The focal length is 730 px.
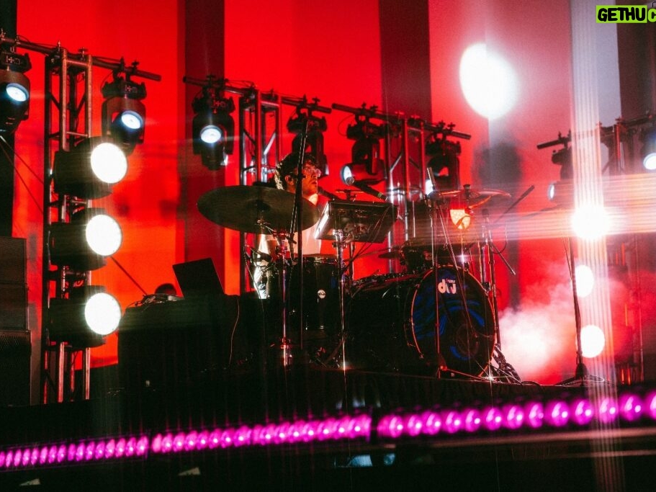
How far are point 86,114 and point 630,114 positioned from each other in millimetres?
5802

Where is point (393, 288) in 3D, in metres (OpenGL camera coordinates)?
(0.46, -0.30, -5.12)

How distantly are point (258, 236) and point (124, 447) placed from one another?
3.14m

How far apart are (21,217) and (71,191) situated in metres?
1.06

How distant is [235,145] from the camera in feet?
26.6

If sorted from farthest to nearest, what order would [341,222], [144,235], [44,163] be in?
1. [144,235]
2. [44,163]
3. [341,222]

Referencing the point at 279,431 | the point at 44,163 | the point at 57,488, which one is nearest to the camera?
the point at 279,431

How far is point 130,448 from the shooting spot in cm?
346

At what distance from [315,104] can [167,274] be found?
2.51 m

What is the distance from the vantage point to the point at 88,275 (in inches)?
257

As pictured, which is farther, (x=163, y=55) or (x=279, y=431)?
(x=163, y=55)

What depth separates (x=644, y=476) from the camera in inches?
94.3

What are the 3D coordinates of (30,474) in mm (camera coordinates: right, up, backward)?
(-1521, -1168, -3738)

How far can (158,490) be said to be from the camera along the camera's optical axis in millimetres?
3439

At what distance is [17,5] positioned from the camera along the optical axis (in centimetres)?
722

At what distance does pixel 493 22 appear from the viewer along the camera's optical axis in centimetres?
891

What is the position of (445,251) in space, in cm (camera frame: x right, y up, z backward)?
(89, -4, -547)

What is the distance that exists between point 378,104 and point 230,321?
16.2 feet

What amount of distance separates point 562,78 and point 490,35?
1121mm

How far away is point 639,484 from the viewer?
242cm

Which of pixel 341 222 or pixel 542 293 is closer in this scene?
pixel 341 222

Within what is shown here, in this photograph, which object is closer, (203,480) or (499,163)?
(203,480)

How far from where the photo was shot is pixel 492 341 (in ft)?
17.5
